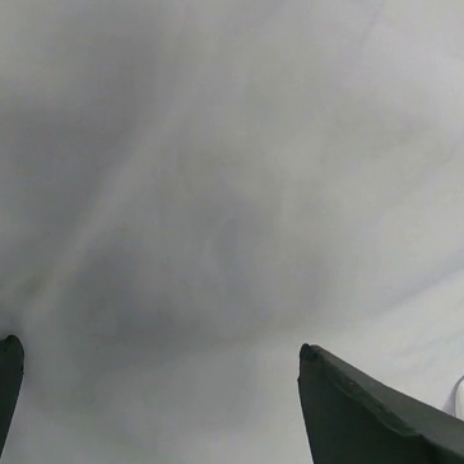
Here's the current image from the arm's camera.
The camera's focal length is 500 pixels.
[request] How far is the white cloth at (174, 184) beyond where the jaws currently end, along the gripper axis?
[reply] around 37 mm
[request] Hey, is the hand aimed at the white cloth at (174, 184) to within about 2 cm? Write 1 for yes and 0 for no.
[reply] 0
